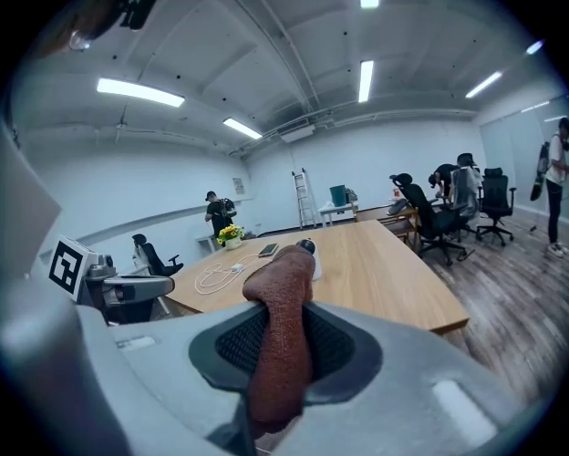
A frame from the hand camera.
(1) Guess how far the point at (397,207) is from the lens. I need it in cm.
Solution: About 120.0 centimetres.
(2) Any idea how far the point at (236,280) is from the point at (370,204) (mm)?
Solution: Somewhere around 4166 millimetres.
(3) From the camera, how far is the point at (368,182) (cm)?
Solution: It's 344.8 centimetres away.
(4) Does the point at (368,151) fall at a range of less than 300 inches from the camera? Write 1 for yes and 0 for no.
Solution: 1
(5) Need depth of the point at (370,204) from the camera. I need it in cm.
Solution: Estimated at 356.1 centimetres.
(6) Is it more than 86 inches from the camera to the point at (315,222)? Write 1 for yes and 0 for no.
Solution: 1
